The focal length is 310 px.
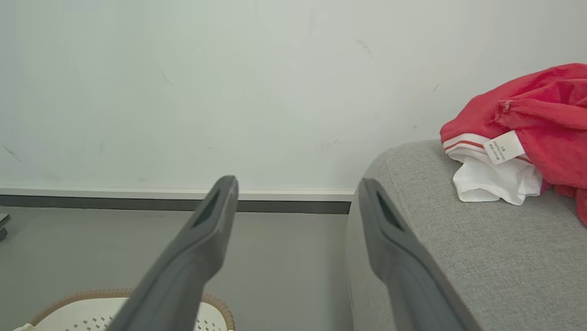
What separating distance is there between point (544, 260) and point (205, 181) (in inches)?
28.45

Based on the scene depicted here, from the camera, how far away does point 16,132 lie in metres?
0.780

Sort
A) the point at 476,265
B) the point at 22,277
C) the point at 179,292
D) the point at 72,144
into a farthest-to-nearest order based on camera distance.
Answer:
the point at 72,144 → the point at 22,277 → the point at 476,265 → the point at 179,292

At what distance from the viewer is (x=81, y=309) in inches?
18.51

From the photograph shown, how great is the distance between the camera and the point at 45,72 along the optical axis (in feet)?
2.280

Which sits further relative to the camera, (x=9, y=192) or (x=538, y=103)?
(x=9, y=192)

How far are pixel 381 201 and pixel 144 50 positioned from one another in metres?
0.703

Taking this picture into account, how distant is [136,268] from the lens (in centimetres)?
70.1

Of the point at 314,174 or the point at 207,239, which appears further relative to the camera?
the point at 314,174

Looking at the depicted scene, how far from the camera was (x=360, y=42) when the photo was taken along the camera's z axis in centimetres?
61.5

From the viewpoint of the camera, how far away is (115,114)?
0.735 m

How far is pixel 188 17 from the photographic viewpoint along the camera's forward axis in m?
0.616

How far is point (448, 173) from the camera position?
36.7cm

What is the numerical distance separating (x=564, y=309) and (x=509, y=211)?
0.352ft

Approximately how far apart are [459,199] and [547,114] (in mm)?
114

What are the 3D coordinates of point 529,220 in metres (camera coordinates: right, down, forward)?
(0.221, 0.052, 0.278)

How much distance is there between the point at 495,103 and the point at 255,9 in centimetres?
46.5

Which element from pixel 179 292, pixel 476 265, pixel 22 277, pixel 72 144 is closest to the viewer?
pixel 179 292

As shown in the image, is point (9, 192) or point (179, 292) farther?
point (9, 192)

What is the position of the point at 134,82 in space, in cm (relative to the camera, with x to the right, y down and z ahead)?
(-35.5, -18.5, 69.1)

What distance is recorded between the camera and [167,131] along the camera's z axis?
29.46 inches

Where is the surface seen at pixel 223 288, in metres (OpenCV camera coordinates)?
(-0.148, 0.257, 0.649)
